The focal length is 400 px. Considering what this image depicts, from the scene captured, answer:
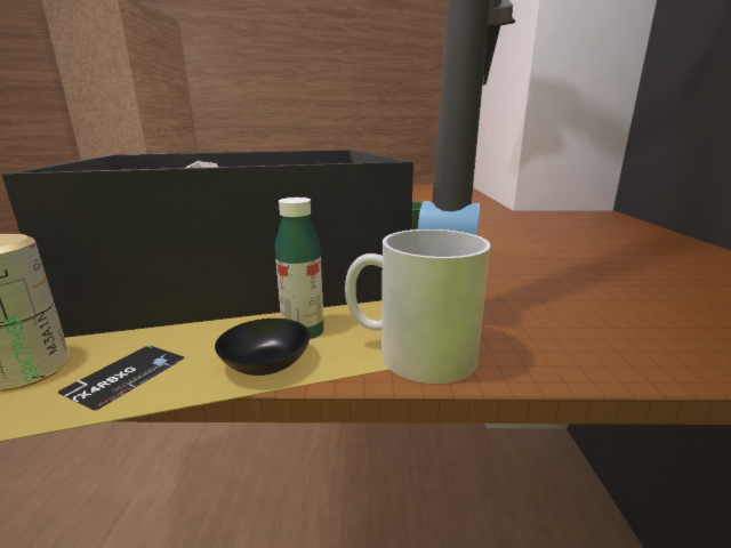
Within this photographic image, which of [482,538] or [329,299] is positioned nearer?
[329,299]

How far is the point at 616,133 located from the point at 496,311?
2.582ft

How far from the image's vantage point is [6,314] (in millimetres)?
318

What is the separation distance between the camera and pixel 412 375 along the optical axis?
1.132 feet

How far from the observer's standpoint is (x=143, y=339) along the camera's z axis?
41.8 centimetres

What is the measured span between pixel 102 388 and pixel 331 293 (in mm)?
246

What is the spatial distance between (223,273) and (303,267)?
113 millimetres

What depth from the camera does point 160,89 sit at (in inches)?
82.17

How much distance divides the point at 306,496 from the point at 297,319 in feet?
2.840

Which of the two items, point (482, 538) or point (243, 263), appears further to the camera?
point (482, 538)

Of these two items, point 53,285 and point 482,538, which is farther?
point 482,538

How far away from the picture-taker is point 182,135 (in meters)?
2.326

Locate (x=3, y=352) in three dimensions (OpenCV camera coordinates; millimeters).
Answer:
(-294, 64, 324)

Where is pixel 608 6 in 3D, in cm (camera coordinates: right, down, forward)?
(54.3, -60.0, 89.1)

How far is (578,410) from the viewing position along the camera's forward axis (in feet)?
1.085

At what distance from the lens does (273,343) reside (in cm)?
39.7

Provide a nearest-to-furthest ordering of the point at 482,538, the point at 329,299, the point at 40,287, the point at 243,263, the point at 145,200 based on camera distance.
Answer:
the point at 40,287
the point at 145,200
the point at 243,263
the point at 329,299
the point at 482,538

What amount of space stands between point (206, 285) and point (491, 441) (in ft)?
3.655

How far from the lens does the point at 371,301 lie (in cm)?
50.4

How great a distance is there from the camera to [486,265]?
1.071ft

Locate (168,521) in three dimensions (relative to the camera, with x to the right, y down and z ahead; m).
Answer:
(-0.496, 0.623, 1.002)

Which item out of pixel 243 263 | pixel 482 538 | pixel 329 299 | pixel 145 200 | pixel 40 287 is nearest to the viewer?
pixel 40 287

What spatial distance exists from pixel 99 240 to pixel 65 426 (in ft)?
0.610
